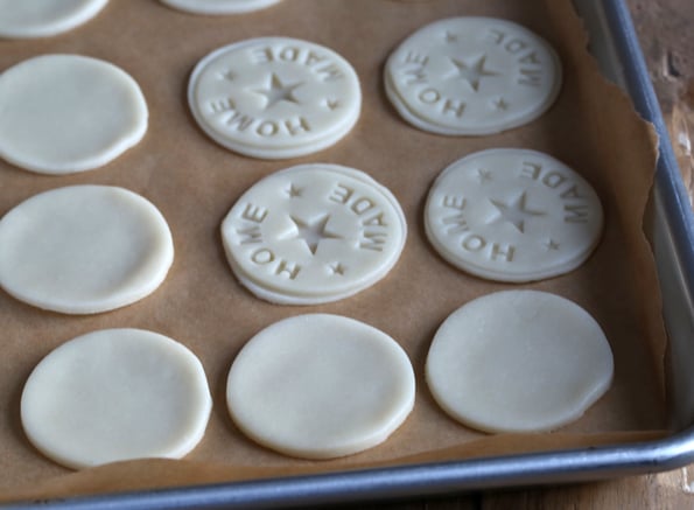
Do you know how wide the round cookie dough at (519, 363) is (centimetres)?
6.3 centimetres

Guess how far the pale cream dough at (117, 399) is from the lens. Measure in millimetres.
575 millimetres

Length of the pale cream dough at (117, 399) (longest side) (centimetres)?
6.4 centimetres

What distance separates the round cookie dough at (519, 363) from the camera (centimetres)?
58.3 centimetres

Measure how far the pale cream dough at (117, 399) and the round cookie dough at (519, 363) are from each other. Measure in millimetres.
138 millimetres

